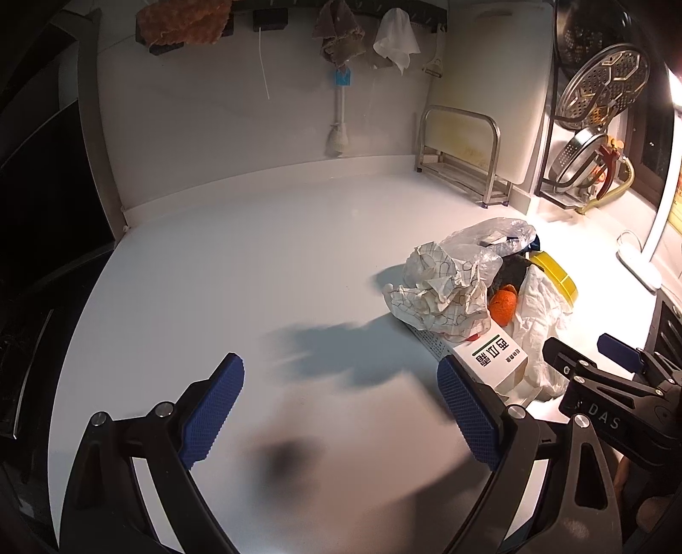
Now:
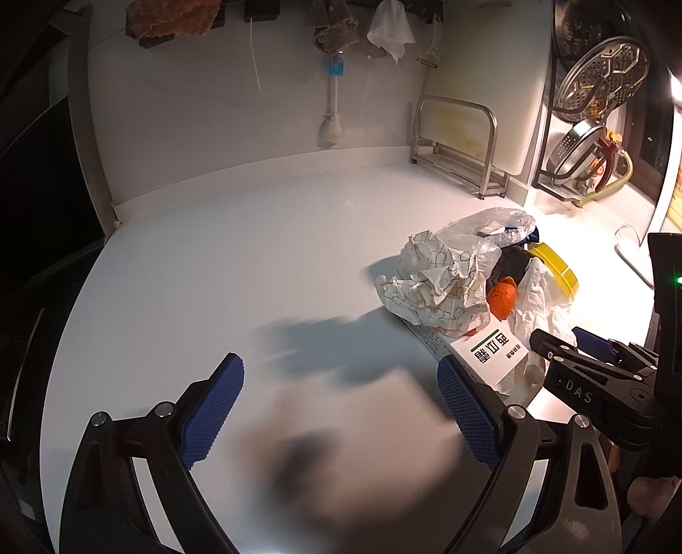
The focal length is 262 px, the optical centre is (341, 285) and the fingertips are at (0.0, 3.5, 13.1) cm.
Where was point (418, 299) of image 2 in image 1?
[422, 306]
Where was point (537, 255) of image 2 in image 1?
[537, 264]
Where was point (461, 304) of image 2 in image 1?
[463, 311]
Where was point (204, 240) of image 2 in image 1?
[213, 246]
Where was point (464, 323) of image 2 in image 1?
[466, 328]
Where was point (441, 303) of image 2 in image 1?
[444, 310]
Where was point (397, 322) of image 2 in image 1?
[403, 328]
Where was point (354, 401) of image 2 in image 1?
[360, 403]
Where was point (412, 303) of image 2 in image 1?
[417, 310]
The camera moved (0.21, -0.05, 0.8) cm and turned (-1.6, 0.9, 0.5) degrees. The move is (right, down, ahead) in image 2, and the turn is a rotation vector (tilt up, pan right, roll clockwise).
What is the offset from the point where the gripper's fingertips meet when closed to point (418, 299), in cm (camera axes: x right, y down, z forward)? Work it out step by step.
In image 1: (422, 306)
Lens distortion: small
Corrected for the turn = (422, 306) rotated by (1.6, -0.9, -0.5) degrees = (418, 298)
Disparity in y = 298 − 299 = -1 px, too small to triangulate
Estimated depth ≈ 15.3 cm
Right of the camera = (x − centre x) × depth / focal length = (418 − 341) × 15.3 / 262 = 4.5 cm
Down from the camera = (y − centre y) × depth / focal length = (299 − 285) × 15.3 / 262 = 0.8 cm
Offset = (right, down, depth) − fingertips = (4.5, 0.8, 15.3) − (0.0, 3.5, 13.1) = (4.5, -2.7, 2.2) cm
If I closed now, would that point be between the fingertips? no
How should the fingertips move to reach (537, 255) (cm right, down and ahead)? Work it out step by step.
In image 1: (537, 264)
Lens distortion: too large to triangulate
Estimated depth ≈ 20.3 cm
Right of the camera ≈ 19.3 cm
Down from the camera ≈ -2.9 cm
Offset = (right, down, depth) − fingertips = (19.3, -2.9, 20.3) − (0.0, 3.5, 13.1) = (19.3, -6.4, 7.2) cm
If I closed now, would that point be between the fingertips? no
